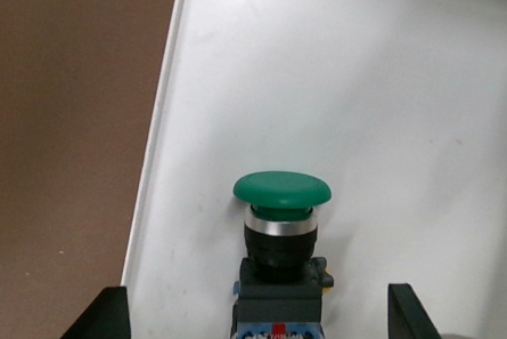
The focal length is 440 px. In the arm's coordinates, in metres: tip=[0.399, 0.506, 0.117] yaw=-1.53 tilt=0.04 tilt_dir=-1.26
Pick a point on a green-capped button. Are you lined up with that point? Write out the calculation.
Green-capped button: at (281, 268)
Where the gripper would land: (258, 289)
Error right in the picture ≈ 0.009 m
Error up in the picture ≈ 0.008 m
Picture right, in the arm's axes = (cos(yaw), sin(yaw)) = (cos(-1.53), sin(-1.53)) = (0.041, -0.999)
Picture up, in the arm's axes = (-sin(yaw), cos(yaw)) = (0.999, 0.041)
Move = error right × picture right + error up × picture up = 0.009 × (0.041, -0.999) + 0.008 × (0.999, 0.041) = (0.008, -0.009) m
Target = tip + move = (0.399, 0.506) + (0.008, -0.009) = (0.407, 0.497) m
Distance to move = √(0.008² + (-0.009)²) = 0.012 m
Lined up (within 0.02 m)? 0.012 < 0.02, so yes
